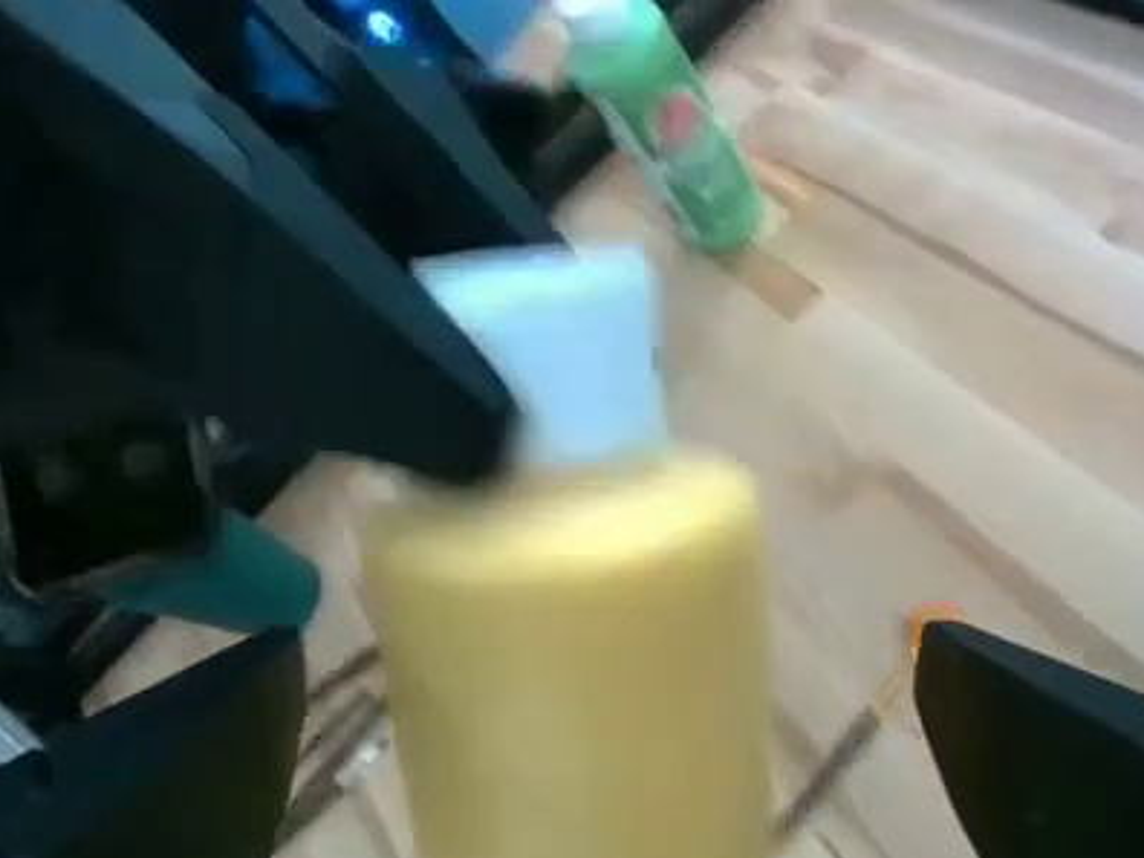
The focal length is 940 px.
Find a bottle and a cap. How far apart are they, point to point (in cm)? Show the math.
Bottle: at (567, 579), depth: about 9.6 cm
Cap: at (556, 307), depth: about 10.1 cm
Gap in the image plane: about 2.9 cm
Depth gap = 10.1 - 9.6 = 0.5 cm
Total distance = sqrt(gap in the image plane^2 + depth gap^2) = sqrt(2.9^2 + 0.5^2) = 2.9 cm
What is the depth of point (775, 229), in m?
0.510
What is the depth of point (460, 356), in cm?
9.9
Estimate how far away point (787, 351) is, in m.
0.473
